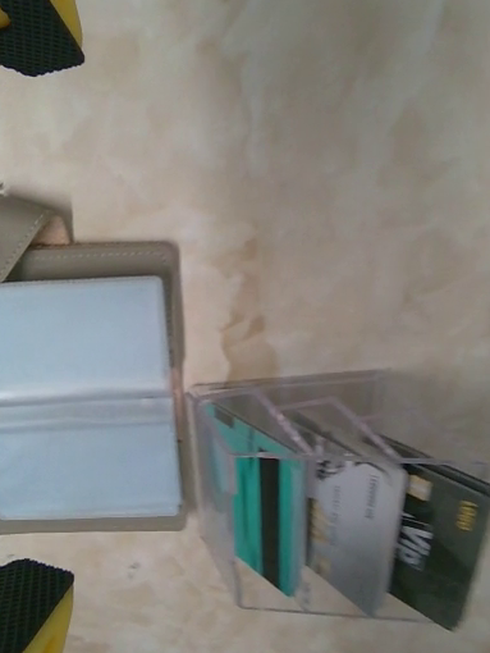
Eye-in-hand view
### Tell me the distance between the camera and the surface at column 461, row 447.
0.277 metres

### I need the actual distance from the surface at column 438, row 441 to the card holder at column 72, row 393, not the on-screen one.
0.190 metres

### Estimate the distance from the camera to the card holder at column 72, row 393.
0.226 metres

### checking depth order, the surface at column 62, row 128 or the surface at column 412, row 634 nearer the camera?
the surface at column 62, row 128

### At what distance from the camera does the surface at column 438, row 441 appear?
0.273 metres

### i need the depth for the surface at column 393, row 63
0.183 metres

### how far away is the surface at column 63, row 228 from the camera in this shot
0.200 metres

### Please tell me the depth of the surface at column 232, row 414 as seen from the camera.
0.223 metres

